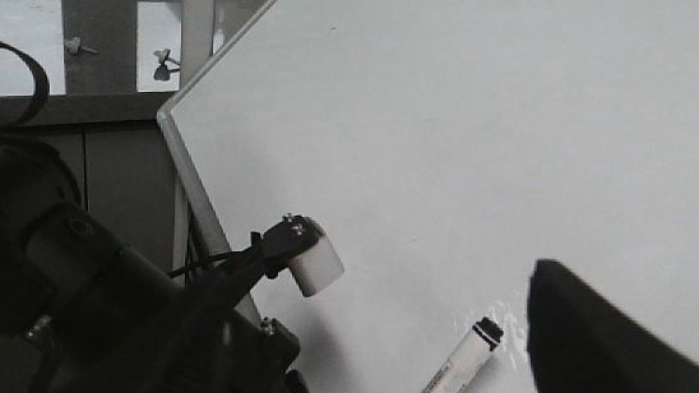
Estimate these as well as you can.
the marker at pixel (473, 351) relative offset (hand frame) ... 50 millimeters right; 152 millimeters down; 174 millimeters forward.
